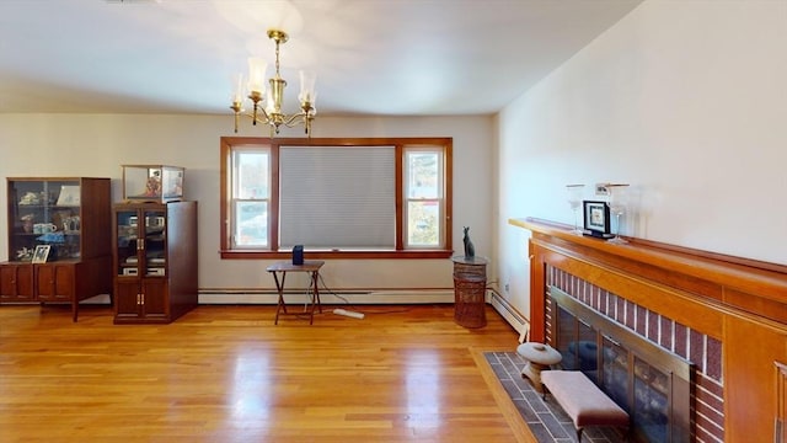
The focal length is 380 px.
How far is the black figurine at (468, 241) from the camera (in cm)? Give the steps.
Opposite edges: (466, 226), (470, 259)
Actual span ≈ 37.3 cm
Span in the image = √((470 - 466)² + (259 - 226)²) = 33 px
Distance from the camera = focal length · actual span / span in the image = 380 · 37.3 / 33 = 429.5 cm
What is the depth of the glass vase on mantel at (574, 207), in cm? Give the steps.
Opposite edges: (576, 183), (576, 231)
Actual span ≈ 32.9 cm
Span in the image = 231 - 183 = 48 px
Distance from the camera = focal length · actual span / span in the image = 380 · 32.9 / 48 = 260.5 cm
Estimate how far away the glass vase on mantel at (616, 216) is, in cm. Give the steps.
Opposite edges: (618, 183), (614, 241)
Actual span ≈ 33.3 cm
Span in the image = √((618 - 614)² + (241 - 183)²) = 58 px
Distance from the camera = focal length · actual span / span in the image = 380 · 33.3 / 58 = 218.2 cm
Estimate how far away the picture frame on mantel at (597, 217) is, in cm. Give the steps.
Opposite edges: (597, 200), (597, 237)
Actual span ≈ 21.9 cm
Span in the image = 237 - 200 = 37 px
Distance from the camera = focal length · actual span / span in the image = 380 · 21.9 / 37 = 224.9 cm
